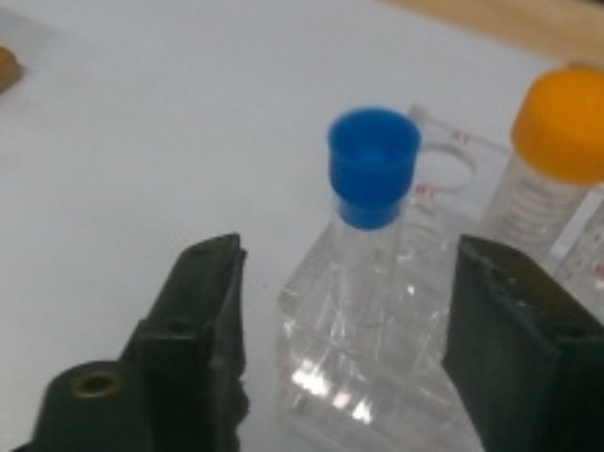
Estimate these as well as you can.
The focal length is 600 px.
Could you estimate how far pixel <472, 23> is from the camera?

About 14 inches from the camera.

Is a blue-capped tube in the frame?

Yes.

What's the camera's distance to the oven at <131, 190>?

This image doesn't seem to have an oven in it.

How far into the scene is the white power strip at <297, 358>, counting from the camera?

I'd need a view that shows the white power strip, and this one doesn't.

